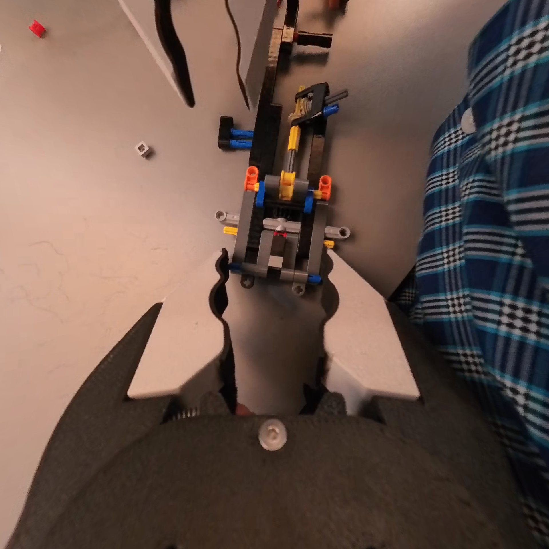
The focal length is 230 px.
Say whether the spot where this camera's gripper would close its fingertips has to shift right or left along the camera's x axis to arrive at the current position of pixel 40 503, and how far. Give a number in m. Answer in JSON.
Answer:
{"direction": "left", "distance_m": 0.044}

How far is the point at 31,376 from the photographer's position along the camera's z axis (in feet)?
0.523

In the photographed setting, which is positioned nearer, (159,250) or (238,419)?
(238,419)

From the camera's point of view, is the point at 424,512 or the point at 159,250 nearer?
the point at 424,512

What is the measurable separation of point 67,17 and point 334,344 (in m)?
0.322

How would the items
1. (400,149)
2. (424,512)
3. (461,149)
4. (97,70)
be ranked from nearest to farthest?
(424,512)
(461,149)
(400,149)
(97,70)

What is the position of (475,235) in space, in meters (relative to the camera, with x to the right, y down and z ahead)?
(0.062, -0.012, 0.071)

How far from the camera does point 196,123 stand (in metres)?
0.170

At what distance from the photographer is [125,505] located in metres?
0.040

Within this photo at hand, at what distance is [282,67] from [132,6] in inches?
3.99

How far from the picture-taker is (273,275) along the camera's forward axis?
0.482 feet

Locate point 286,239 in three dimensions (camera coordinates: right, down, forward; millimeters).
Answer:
(8, -22, 147)

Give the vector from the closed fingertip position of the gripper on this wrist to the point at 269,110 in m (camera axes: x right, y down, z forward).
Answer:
(-0.004, -0.096, 0.005)

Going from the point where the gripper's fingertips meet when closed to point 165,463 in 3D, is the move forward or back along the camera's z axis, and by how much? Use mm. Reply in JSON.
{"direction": "back", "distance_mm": 107}

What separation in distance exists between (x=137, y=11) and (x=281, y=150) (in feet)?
0.309

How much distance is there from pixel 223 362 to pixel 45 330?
6.78 inches

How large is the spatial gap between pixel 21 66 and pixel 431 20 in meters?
0.319

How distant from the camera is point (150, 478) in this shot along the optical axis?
4.3cm

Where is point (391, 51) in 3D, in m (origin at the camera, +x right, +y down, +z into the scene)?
(0.083, -0.159, 0.164)

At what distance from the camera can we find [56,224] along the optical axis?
0.170m

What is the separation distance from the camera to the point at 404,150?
0.156 metres

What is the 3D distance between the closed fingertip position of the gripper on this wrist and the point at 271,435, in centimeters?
11.2

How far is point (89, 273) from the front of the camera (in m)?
0.164

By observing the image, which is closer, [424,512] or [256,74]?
[424,512]

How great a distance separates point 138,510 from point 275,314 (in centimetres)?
11.5

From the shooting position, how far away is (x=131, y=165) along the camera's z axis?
0.561ft

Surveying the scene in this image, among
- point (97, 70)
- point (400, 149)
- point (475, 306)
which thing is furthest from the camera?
point (97, 70)
